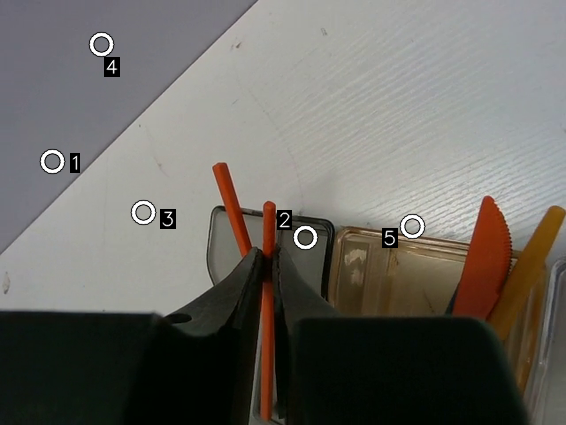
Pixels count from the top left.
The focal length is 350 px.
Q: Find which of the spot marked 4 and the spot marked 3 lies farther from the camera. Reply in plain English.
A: The spot marked 3 is the farther one.
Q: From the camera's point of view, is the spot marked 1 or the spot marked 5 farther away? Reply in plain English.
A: The farther one is the spot marked 1.
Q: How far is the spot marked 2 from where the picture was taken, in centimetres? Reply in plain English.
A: It's roughly 16.7 centimetres from the lens.
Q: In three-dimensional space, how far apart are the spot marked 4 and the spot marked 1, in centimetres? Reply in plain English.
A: Around 17.6 centimetres, point to point.
